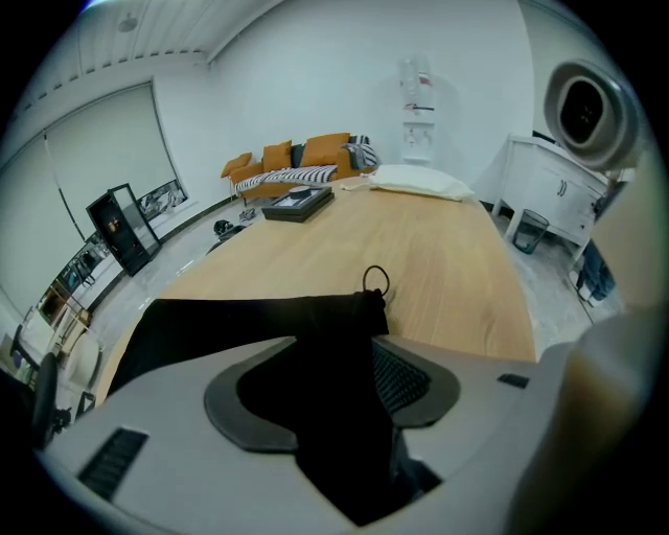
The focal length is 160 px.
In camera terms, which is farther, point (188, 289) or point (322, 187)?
point (322, 187)

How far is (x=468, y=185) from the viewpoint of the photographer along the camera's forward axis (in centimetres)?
118.7

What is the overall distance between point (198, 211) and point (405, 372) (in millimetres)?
3114

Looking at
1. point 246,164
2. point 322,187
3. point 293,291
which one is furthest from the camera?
point 246,164

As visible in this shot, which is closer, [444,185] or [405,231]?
[405,231]

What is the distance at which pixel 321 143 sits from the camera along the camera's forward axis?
4.756 ft

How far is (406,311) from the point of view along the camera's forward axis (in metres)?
0.138

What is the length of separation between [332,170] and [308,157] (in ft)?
1.915

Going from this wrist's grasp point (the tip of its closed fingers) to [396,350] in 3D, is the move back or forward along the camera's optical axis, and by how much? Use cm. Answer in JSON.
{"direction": "back", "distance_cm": 3.7}

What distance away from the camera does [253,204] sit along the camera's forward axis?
202.7 cm

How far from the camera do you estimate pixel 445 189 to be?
323 millimetres

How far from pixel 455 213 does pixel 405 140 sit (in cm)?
121.2

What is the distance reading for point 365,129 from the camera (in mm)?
1304

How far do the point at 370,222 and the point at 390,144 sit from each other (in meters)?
1.609

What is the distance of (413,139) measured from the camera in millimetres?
987

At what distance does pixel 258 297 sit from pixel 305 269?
0.067 meters

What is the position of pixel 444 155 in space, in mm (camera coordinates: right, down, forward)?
(1060, -1030, 1132)

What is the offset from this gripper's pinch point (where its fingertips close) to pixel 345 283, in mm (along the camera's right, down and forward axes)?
(6, -31, 64)

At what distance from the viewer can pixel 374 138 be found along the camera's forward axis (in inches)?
52.47

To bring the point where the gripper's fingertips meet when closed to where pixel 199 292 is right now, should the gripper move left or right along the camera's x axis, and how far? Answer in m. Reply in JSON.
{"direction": "left", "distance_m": 0.205}

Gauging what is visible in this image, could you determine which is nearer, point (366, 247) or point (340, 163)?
point (366, 247)

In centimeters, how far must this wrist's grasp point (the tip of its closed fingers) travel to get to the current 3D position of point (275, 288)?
10.7

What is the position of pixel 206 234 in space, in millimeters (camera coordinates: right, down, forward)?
(-1462, -336, 1527)

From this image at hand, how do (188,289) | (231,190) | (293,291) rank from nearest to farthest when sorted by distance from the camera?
(293,291)
(188,289)
(231,190)

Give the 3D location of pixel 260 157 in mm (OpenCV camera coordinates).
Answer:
(-1100, -1628, 2021)

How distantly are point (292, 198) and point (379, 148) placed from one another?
61.64 inches

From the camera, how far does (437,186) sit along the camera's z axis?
1.090ft
